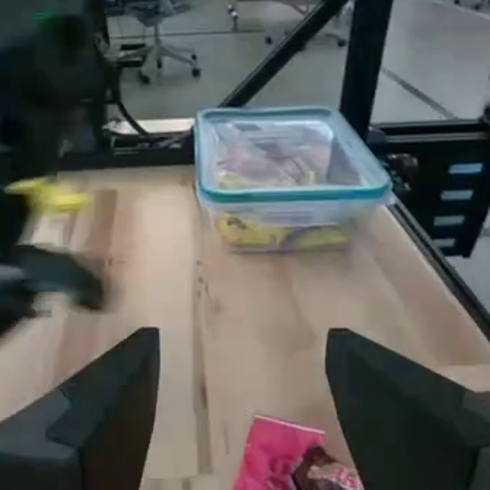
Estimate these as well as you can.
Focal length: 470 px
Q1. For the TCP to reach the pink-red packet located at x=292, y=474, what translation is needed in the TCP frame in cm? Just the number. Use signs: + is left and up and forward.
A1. [-4.6, -16.3, 13.2]

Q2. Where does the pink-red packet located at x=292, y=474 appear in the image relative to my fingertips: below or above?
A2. below

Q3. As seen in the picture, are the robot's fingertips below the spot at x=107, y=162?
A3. yes

